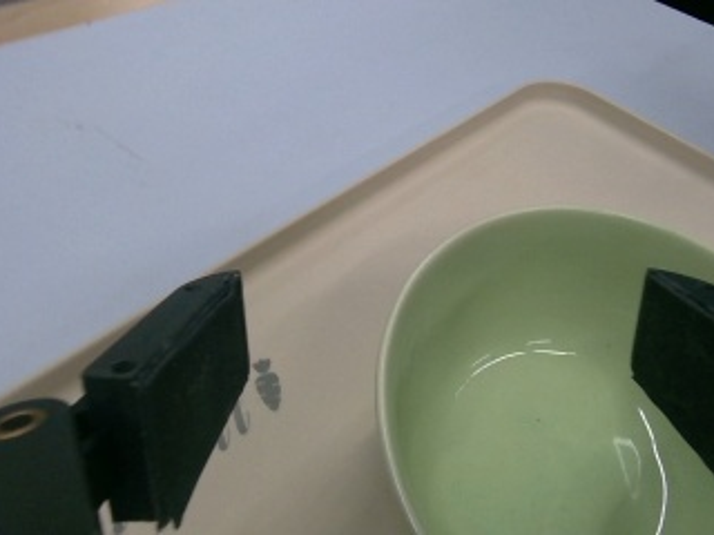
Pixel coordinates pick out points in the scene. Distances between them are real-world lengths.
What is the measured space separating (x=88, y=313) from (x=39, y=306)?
1.9 cm

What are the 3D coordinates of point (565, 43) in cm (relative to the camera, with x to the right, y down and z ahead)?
(15.5, -16.6, 34.8)

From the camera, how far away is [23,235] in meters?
0.21

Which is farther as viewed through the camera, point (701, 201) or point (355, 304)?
point (701, 201)

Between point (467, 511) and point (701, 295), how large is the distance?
10.6 cm

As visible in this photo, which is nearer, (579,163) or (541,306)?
(541,306)

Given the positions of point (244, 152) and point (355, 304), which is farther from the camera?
point (244, 152)

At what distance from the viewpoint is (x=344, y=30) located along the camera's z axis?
13.27 inches

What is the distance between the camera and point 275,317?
0.632 ft

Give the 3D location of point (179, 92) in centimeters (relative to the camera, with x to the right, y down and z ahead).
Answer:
(-10.1, -10.0, 28.3)

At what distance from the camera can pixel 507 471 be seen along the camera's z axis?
161 mm

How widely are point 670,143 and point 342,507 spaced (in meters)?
0.26

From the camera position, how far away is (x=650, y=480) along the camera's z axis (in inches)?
6.28

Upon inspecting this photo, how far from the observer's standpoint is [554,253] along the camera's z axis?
15.4cm

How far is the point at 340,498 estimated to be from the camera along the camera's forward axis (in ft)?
0.50

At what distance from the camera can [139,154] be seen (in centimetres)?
25.0

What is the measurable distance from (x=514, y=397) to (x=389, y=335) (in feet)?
0.28
